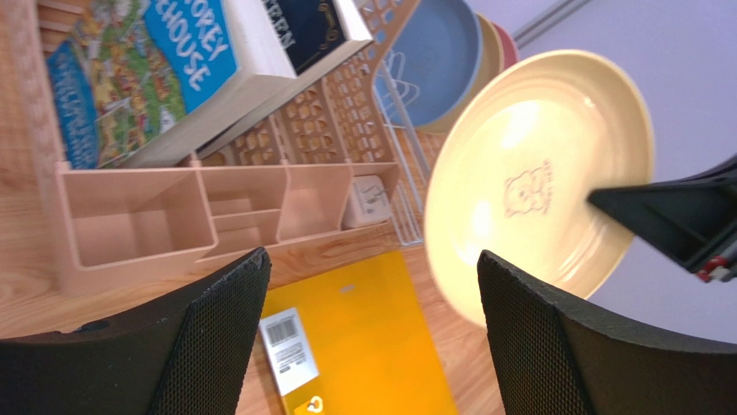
Prompt: distance from camera to the spot at (x=614, y=319)?
Response: 8.2 cm

Prompt: quick q: the spot at (x=228, y=323) farther from cam than the spot at (x=607, y=72)? Return a boolean.
Response: false

Prompt: How far off is the spot at (x=540, y=146) from whoever took this picture?
Response: 27.2 cm

Prompt: Give me the depth of the spot at (x=133, y=127).
Response: 25.2 cm

Prompt: Camera-to-spot at (x=569, y=120) range?
Response: 27.4 cm

